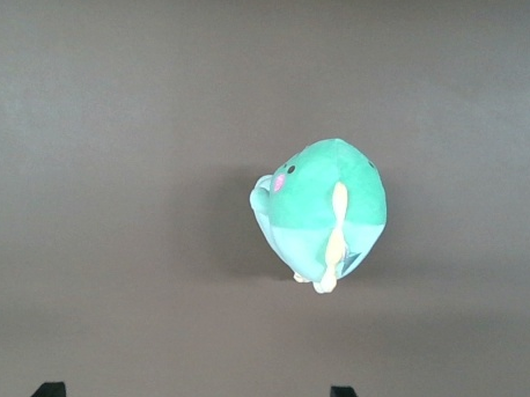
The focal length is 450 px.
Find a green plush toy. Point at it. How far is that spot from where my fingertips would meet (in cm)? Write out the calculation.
Where the fingertips would meet: pixel (202, 396), depth ≈ 16.4 cm
Green plush toy: pixel (319, 208), depth ≈ 36.4 cm
Forward = object depth − fingertip depth = 36.4 − 16.4 = 20.0 cm
Right of the fingertips ≈ 8.2 cm
Down from the fingertips ≈ -7.9 cm
Straight-line distance = √(forward² + right² + down²) = √(20.0² + 8.2² + (-7.9)²) = 23.0 cm
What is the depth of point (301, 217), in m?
0.372
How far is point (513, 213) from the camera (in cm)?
53.7
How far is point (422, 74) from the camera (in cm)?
52.0
